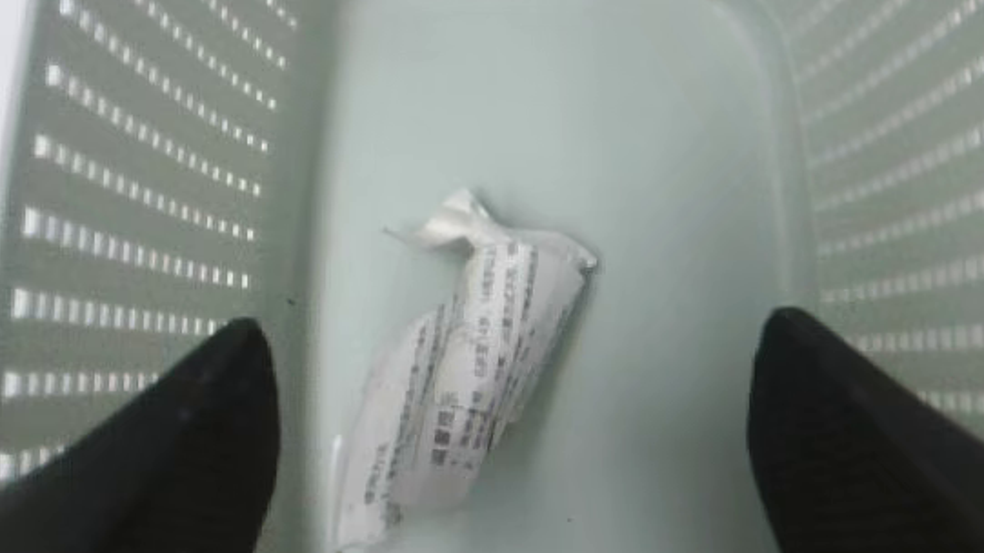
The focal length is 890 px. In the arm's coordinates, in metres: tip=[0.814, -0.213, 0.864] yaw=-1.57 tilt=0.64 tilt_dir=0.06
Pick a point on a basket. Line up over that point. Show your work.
Basket: at (739, 40)
Spot straight below the gripper: (526, 385)
Gap right in the image ≈ 0.051 m
Gap up in the image ≈ 0.080 m
Image right, in the arm's axes = (cos(yaw), sin(yaw)) = (cos(-1.57), sin(-1.57)) = (0.001, -1.000)
Image up, in the arm's axes = (-sin(yaw), cos(yaw)) = (1.000, 0.001)
Move = gap right × image right + gap up × image up = 0.051 × (0.001, -1.000) + 0.080 × (1.000, 0.001) = (0.080, -0.051) m
Goal = tip + move = (0.814, -0.213) + (0.080, -0.051) = (0.894, -0.264) m
Distance to move = √(0.080² + (-0.051)²) = 0.095 m
Lined up to begin with (within 0.02 m)? 0.095 ≥ 0.02, so no
